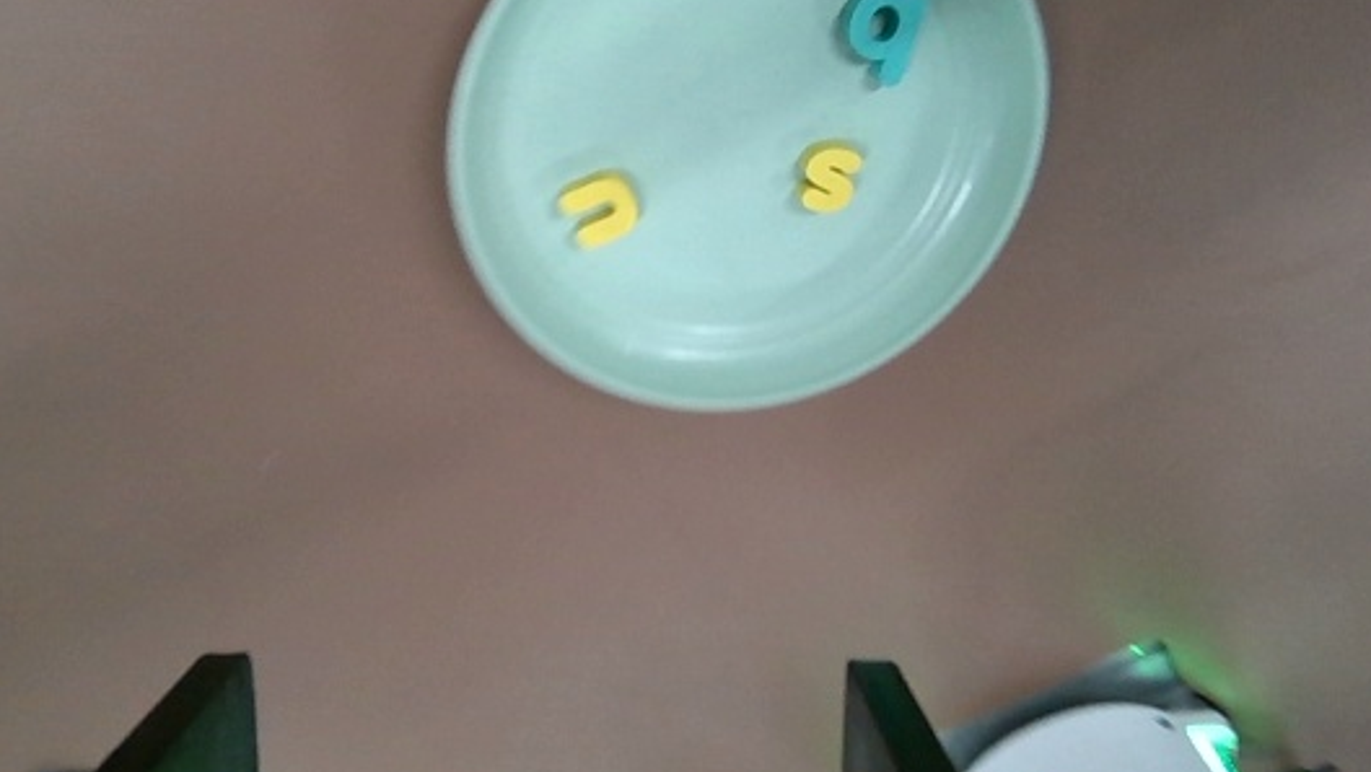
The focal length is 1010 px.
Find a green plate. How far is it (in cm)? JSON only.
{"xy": [662, 42], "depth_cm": 32.6}
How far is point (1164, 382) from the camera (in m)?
0.435
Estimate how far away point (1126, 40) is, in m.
0.349
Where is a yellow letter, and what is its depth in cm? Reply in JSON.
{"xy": [605, 190], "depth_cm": 34.6}
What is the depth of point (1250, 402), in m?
0.448
